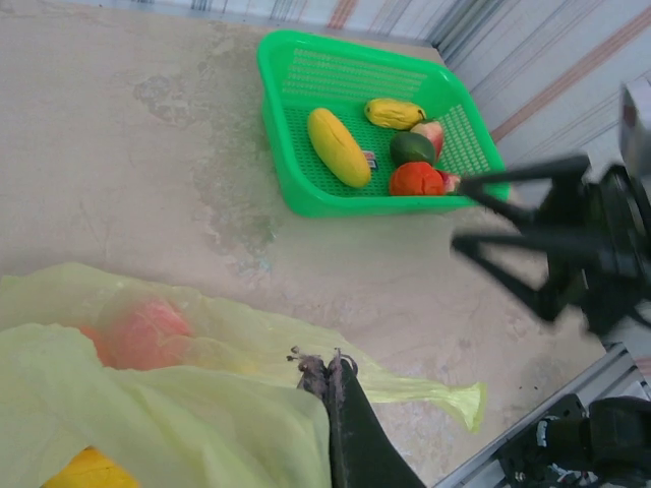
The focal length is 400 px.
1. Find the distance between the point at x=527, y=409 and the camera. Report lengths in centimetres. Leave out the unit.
56.1
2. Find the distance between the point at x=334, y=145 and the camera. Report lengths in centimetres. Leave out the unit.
53.5
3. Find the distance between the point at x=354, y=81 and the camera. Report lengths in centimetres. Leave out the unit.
60.8
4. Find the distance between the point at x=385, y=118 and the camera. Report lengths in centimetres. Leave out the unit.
63.8
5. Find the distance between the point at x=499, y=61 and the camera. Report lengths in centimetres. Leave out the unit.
82.7
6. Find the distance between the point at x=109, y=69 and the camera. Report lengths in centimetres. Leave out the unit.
48.7
